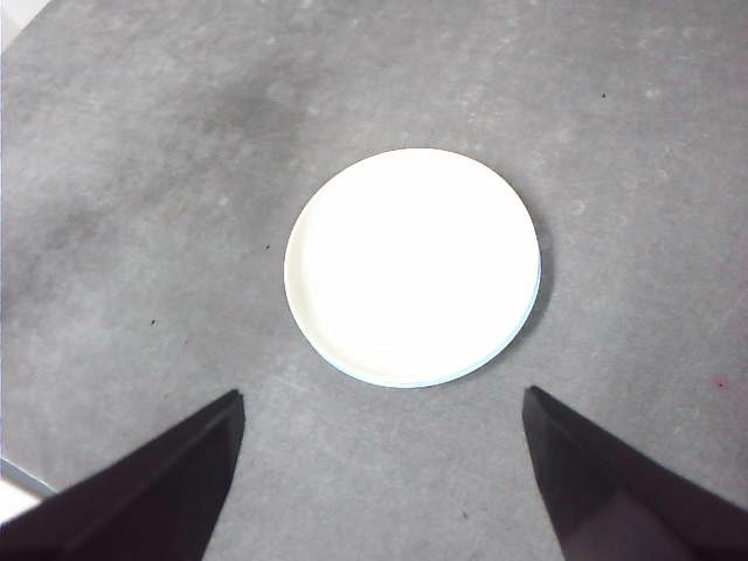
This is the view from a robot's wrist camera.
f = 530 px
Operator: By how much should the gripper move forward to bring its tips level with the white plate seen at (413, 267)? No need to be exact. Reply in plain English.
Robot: Ignoring sideways offset, the white plate seen at (413, 267) is ahead of the fingertips along the tool axis by 0.31 meters.
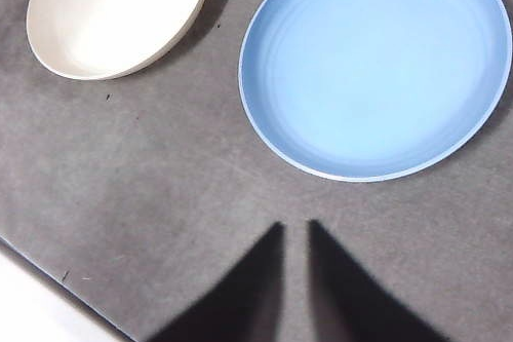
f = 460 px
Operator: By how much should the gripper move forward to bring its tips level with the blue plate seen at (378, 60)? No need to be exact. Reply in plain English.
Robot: Ignoring sideways offset, the blue plate seen at (378, 60) is ahead of the fingertips along the tool axis by 0.25 meters.
